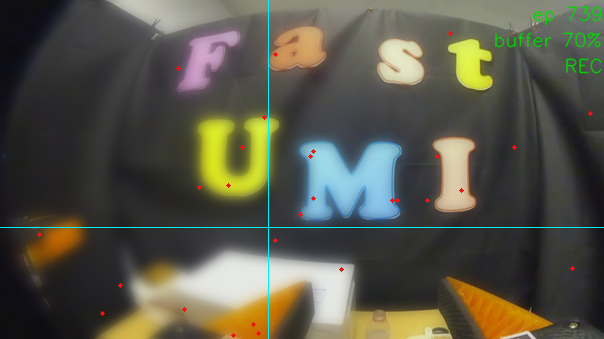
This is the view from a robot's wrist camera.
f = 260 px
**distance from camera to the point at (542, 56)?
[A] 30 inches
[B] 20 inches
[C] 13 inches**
B

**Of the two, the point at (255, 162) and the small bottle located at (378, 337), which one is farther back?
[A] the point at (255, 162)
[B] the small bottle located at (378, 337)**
A

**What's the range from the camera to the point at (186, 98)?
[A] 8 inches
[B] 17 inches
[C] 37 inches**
C

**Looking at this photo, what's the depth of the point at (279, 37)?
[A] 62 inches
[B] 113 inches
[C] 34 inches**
C

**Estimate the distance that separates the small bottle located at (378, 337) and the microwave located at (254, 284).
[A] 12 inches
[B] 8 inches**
A

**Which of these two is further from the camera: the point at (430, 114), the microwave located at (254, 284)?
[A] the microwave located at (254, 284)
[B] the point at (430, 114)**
B

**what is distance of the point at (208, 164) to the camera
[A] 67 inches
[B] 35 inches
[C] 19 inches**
B

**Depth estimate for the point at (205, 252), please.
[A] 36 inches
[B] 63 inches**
A

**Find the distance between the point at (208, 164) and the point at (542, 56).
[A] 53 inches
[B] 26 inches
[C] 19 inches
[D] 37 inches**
A

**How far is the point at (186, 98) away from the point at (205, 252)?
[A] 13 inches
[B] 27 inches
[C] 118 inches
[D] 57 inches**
B

